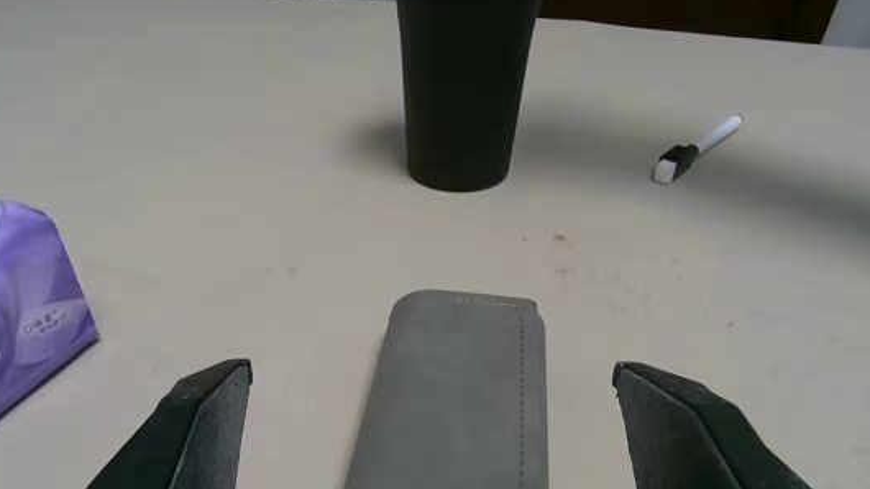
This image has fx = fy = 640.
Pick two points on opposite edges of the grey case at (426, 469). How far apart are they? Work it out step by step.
Real span ≈ 5.6 cm
Endpoints: (350, 464), (545, 478)
Span in pixels = √((545 − 350)² + (478 − 464)²) = 196 px
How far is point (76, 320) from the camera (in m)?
0.25
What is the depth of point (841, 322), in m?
0.26
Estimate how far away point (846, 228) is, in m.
0.32
